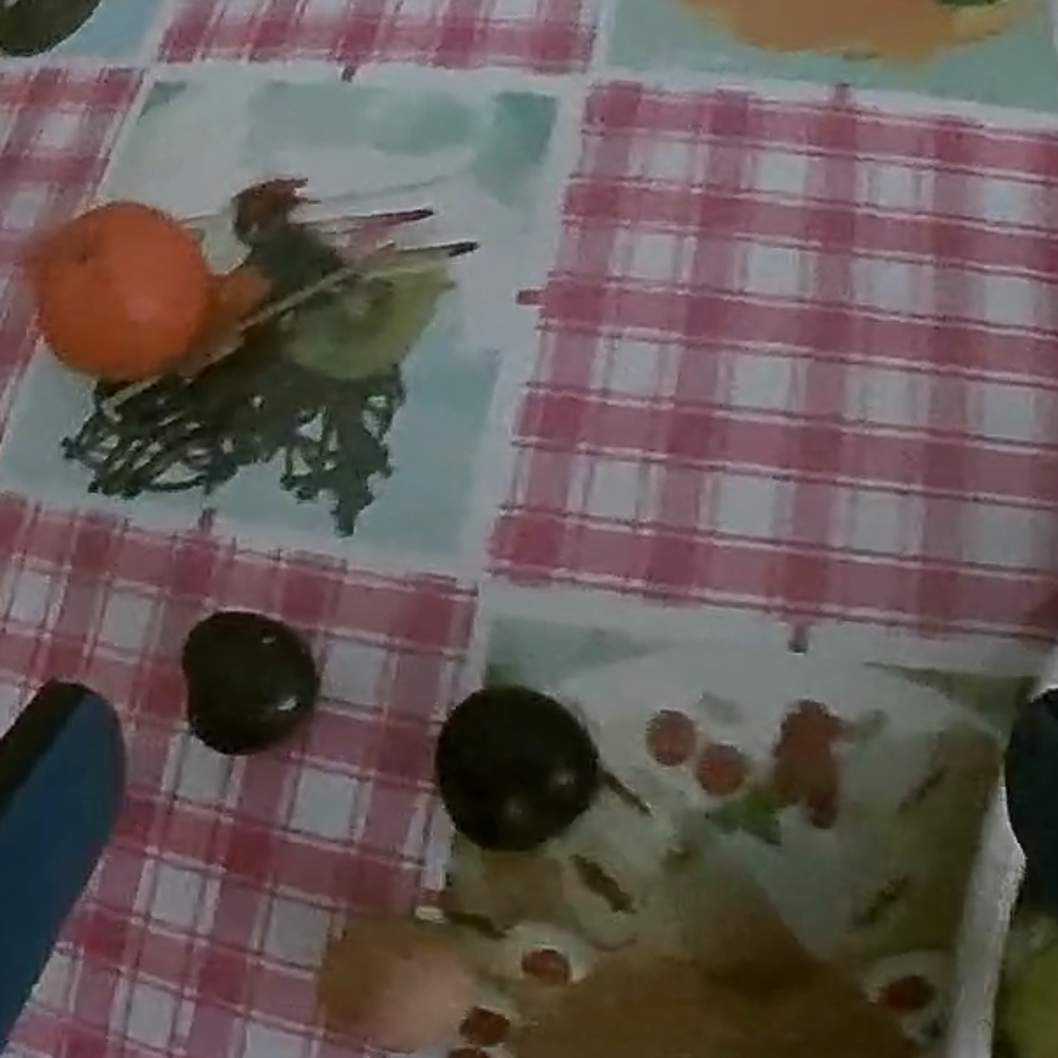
### Pick the object that is smaller in real life, the dark fruit at pixel (518, 766) or the orange at pixel (125, 273).
A. the orange
B. the dark fruit
B.

### Which horizontal direction does the dark fruit at pixel (518, 766) take toward the orange at pixel (125, 273) in this image, right or left?
A. right
B. left
B.

### Direction in the image for moving the dark fruit at pixel (518, 766) to the orange at pixel (125, 273)? Pick up or down.
A. up
B. down
A.

